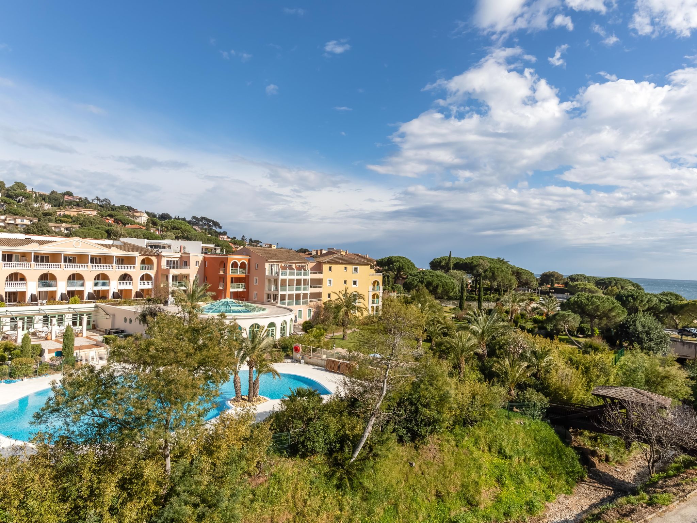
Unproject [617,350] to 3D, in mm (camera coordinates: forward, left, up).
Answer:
(35406, -25495, -8391)

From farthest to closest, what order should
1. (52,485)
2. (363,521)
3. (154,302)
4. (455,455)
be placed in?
1. (154,302)
2. (455,455)
3. (363,521)
4. (52,485)

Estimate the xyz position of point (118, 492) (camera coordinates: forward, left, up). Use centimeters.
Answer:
(958, 589, -592)

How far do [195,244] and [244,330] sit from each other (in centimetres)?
2679

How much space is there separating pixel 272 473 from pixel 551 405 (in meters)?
16.2

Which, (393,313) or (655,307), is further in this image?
(655,307)

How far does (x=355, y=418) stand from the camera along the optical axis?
16.6 m

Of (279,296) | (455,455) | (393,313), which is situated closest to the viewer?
(455,455)

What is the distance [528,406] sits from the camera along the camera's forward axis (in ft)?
69.4

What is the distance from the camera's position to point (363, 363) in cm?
1720

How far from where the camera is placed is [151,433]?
9445 millimetres

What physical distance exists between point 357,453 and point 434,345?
15.1 m

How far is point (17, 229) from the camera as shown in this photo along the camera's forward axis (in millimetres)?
75688

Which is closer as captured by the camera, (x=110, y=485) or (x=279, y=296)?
(x=110, y=485)

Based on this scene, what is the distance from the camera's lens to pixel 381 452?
52.5 feet

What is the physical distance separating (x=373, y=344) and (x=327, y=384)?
785 centimetres

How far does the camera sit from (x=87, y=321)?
3400 cm

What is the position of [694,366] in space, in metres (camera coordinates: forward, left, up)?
(26.19, -24.24, -7.35)

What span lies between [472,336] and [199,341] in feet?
66.2

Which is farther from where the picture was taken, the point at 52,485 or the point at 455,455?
the point at 455,455

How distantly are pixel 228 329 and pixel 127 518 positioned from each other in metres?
5.21

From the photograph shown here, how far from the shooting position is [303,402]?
16.3 meters

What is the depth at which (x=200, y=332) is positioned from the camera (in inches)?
434
